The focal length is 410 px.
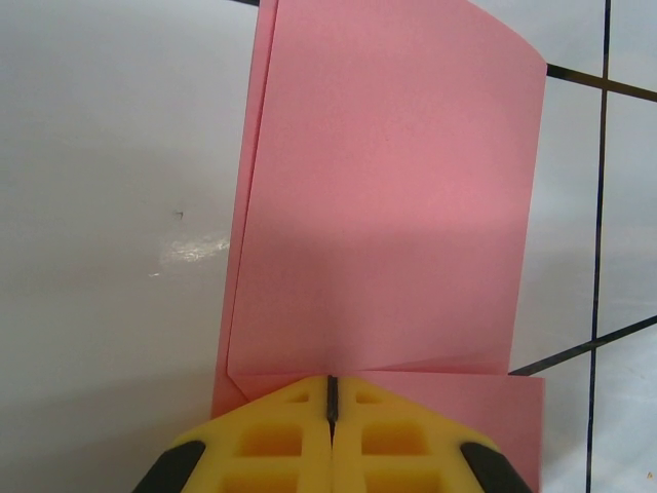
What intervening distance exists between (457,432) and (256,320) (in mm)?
44

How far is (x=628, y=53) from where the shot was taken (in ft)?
0.518

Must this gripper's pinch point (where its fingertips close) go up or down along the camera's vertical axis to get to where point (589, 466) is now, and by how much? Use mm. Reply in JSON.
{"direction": "down", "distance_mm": 56}

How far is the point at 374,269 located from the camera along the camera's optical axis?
0.330ft

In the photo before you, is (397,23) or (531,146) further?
(531,146)

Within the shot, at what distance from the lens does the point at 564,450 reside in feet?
0.509

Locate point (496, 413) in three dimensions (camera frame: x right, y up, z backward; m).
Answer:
(0.054, -0.052, -0.129)

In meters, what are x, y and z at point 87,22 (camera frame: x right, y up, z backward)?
(-0.039, 0.037, -0.066)

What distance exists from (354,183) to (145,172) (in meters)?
0.046

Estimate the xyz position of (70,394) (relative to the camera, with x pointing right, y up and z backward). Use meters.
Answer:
(-0.044, -0.025, -0.069)

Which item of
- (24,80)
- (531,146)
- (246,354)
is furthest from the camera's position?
(531,146)

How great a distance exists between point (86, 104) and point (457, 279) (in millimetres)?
98

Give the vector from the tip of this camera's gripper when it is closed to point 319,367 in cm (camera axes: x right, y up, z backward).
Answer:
(-0.3, 0.7, -0.1)

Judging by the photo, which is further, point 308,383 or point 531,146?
point 531,146

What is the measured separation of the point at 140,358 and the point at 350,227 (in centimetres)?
5.2

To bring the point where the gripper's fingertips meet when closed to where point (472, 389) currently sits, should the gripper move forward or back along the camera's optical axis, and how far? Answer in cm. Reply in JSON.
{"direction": "forward", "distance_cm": 2.8}

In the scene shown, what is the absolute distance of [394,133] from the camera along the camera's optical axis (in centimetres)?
10.1

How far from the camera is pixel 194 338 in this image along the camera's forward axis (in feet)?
0.260

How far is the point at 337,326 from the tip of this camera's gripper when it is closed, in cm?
1.6

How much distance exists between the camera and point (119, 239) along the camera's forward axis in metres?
0.071

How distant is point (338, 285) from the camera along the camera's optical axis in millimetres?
95

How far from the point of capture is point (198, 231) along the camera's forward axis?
0.256 ft

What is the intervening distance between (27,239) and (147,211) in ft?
0.061

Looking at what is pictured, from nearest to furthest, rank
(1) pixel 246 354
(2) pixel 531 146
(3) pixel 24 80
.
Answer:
(3) pixel 24 80
(1) pixel 246 354
(2) pixel 531 146

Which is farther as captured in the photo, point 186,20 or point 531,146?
point 531,146

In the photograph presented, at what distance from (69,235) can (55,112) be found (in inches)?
0.79

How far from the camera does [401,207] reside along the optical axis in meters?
0.104
